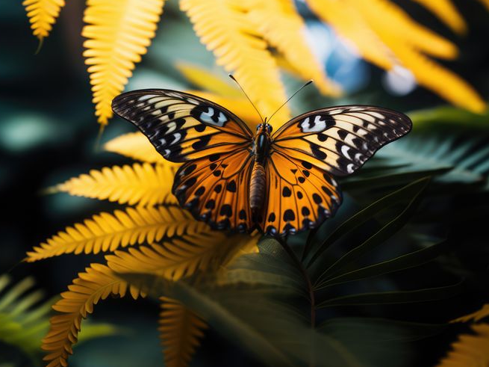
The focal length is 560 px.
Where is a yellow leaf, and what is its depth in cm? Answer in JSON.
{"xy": [123, 18], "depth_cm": 15.1}
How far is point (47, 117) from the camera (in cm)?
28.8
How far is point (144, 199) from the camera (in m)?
0.152
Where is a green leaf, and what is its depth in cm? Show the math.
Position in the image: (394, 296)
Edge pixels: (317, 304), (462, 291)
Span in the image = √((462 − 317)² + (304 − 291)²) = 146 px
Physical span ≈ 3.5 cm
Depth = focal length × physical span ÷ span in the image = 560 × 3.5 ÷ 146 = 13.4 cm
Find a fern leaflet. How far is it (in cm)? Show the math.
Position in the image: (119, 231)
Edge pixels: (28, 253), (206, 224)
Span in the image = √((206 − 28)² + (253 − 224)²) = 180 px
Physical span ≈ 4.6 cm
Depth = focal length × physical span ÷ span in the image = 560 × 4.6 ÷ 180 = 14.3 cm
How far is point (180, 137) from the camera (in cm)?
15.9
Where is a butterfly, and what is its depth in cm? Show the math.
Position in the image: (260, 156)
Edge pixels: (112, 108), (405, 134)
Span in the image = √((405 − 112)² + (134 − 108)²) = 294 px
Physical span ≈ 8.3 cm
Depth = focal length × physical span ÷ span in the image = 560 × 8.3 ÷ 294 = 15.8 cm
